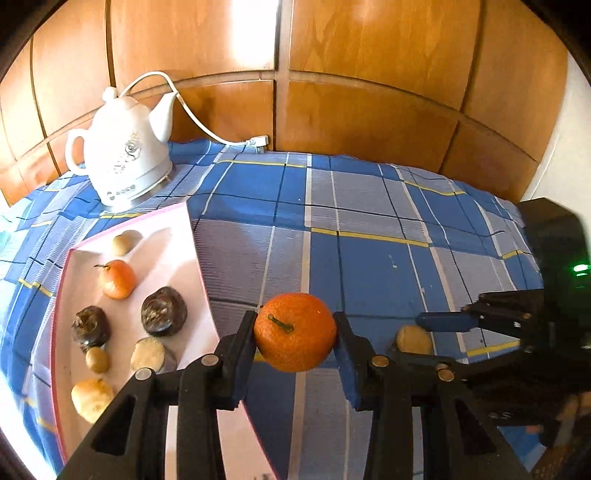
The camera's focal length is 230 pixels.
So how far away from us is point (x=153, y=212) in this picture? Answer: Roughly 235 millimeters from the viewpoint.
Depth check: is point (x=278, y=408) in front of point (x=139, y=131) from the camera's point of view? Answer: yes
What distance is point (x=406, y=118) from the camera at? Answer: I'd estimate 355 millimeters.
Tell me the distance from the viewpoint to point (x=142, y=313). Answer: Close to 159 millimeters.
How distant is point (x=142, y=313) from point (x=278, y=408)? Answer: Roughly 137 millimeters in a straight line.
